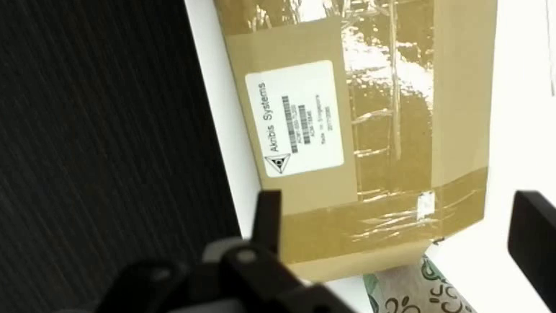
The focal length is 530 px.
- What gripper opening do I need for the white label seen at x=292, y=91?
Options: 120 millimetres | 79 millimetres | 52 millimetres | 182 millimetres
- 52 millimetres
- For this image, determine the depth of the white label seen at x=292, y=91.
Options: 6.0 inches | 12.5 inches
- 12.5 inches
